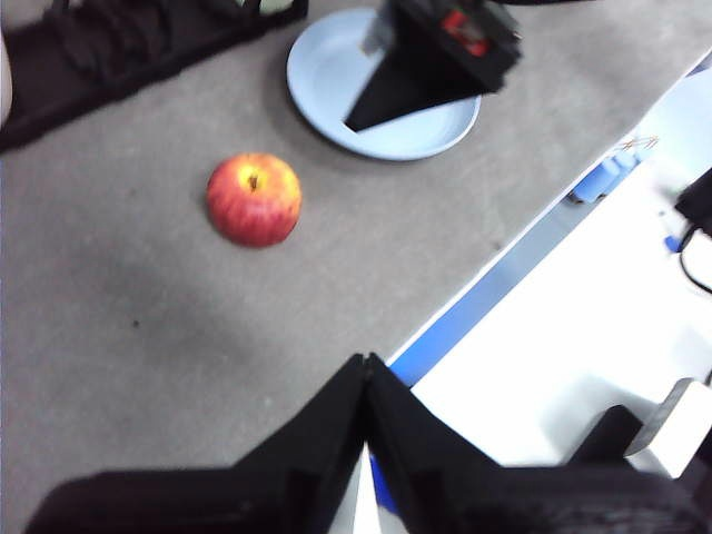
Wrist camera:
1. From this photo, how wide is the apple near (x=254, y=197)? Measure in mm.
It measures about 78mm.
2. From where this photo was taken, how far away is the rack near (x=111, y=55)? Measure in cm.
It's 46.8cm away.
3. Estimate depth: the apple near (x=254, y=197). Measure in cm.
40.1cm, roughly.
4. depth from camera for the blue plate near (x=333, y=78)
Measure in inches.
Estimated at 20.6in.
